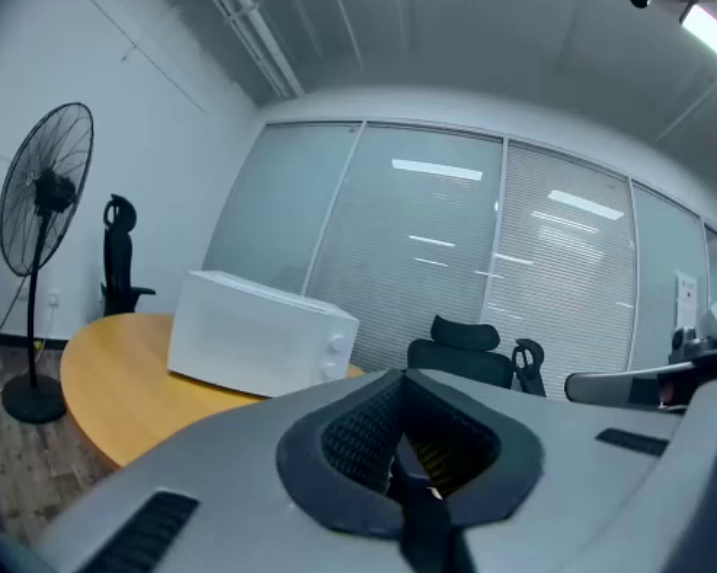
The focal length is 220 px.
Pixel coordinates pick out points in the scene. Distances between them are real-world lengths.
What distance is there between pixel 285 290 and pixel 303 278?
0.477ft

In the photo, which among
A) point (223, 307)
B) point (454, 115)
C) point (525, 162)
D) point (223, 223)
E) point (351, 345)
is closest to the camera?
point (223, 307)

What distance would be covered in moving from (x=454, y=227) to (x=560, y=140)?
3.706 feet

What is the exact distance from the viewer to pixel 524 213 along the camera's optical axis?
1024 mm

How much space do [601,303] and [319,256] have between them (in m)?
1.775

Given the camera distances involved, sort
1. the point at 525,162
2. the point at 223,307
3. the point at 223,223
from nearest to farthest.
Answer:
the point at 223,307 < the point at 525,162 < the point at 223,223

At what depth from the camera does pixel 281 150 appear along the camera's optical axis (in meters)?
1.661

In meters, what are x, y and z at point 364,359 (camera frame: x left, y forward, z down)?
(-0.026, 1.246, 0.419)

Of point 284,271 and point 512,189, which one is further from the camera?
point 284,271

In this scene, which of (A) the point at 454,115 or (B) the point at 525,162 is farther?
(A) the point at 454,115

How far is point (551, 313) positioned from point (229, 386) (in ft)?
4.663

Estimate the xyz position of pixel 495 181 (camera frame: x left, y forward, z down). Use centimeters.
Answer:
(-84.3, 110.7, -65.9)

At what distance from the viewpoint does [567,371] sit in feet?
2.809

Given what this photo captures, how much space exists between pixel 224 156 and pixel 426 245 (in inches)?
76.40

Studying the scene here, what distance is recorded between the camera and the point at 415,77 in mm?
1364

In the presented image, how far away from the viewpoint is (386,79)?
1449mm

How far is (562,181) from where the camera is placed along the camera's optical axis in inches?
37.30

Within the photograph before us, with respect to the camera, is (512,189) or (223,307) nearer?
(223,307)

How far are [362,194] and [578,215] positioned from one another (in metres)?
1.423

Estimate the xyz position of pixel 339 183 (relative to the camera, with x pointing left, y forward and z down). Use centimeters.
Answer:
(14.7, 142.4, -69.8)

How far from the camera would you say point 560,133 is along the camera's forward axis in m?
0.949

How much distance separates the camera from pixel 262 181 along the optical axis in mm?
1662

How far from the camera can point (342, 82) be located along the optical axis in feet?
5.218
